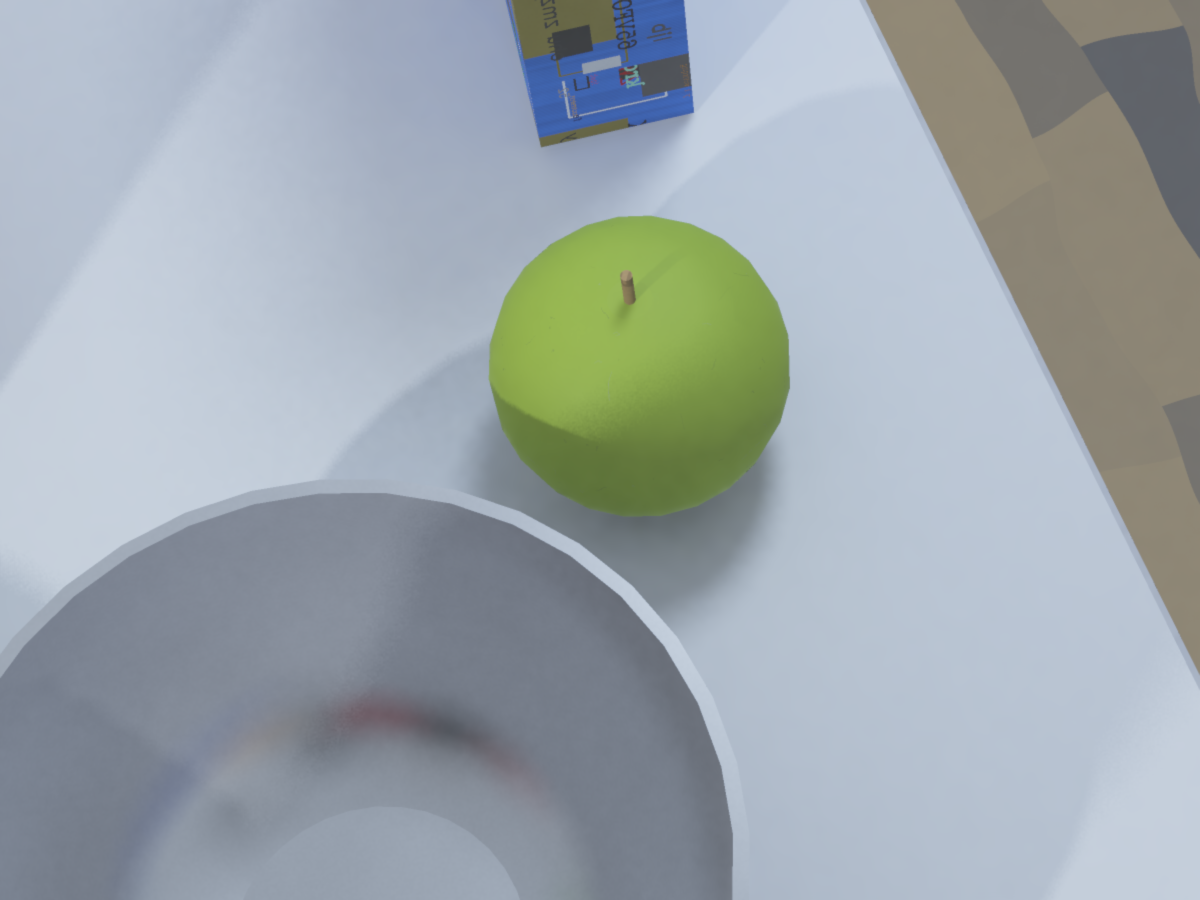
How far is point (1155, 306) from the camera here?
4.512ft

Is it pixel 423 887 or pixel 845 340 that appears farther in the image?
pixel 845 340

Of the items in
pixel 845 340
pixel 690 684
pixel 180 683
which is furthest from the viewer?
pixel 845 340

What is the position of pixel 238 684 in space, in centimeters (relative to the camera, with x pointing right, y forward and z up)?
(-7.6, 54.2, -4.9)

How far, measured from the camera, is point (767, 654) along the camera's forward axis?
1.837 ft

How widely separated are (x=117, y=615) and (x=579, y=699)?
9.5 centimetres

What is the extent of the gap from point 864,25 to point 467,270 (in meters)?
0.12

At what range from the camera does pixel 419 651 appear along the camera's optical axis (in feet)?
1.78

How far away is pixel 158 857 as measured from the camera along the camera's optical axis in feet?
1.77

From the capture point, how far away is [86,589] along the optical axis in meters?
0.51

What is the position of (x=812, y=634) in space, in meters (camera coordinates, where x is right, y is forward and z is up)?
(0.046, 0.561, -0.040)

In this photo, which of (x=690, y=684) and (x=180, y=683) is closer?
(x=690, y=684)

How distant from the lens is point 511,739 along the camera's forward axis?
1.778ft

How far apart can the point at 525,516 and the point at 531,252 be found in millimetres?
119

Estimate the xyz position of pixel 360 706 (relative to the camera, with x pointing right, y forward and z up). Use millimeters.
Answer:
(-51, 548, -54)

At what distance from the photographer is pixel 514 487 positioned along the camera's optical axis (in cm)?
58.2

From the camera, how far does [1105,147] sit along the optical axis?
141.9 cm

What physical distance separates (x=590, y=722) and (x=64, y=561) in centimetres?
13.4

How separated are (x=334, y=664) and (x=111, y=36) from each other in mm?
190

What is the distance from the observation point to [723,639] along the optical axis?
56.2 cm

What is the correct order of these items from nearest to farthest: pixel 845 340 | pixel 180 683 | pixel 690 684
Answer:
pixel 690 684 < pixel 180 683 < pixel 845 340
